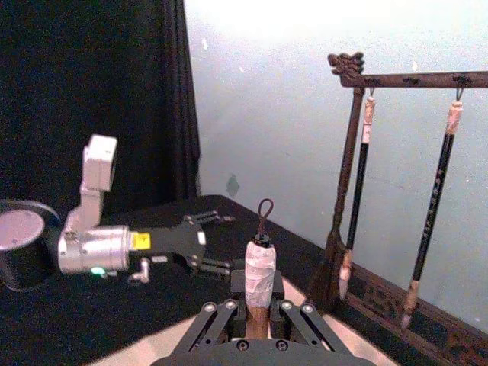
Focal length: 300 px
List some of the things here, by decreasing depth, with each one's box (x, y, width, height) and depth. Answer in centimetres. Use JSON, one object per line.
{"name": "black curtain", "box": [0, 0, 200, 217], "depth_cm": 80.1}
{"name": "dark wooden brush rack", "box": [307, 53, 181, 313], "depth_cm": 37.7}

